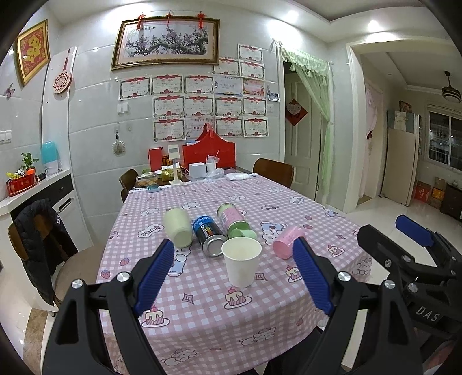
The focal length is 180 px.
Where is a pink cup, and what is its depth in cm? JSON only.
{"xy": [287, 242], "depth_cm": 38.2}
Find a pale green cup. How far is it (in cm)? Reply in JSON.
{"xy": [179, 231], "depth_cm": 42.3}
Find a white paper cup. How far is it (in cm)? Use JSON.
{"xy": [241, 265], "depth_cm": 29.1}
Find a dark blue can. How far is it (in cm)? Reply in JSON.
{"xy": [208, 236], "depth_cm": 39.6}
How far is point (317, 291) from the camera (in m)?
0.075
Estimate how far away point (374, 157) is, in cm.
244.7
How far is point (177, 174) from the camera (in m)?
1.097
